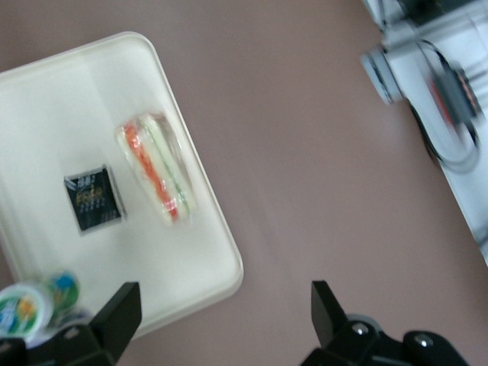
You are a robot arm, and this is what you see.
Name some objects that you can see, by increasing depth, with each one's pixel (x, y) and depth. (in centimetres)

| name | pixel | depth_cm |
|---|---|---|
| wrapped sandwich | [148, 142] | 34.7 |
| white plastic tray | [59, 113] | 39.8 |

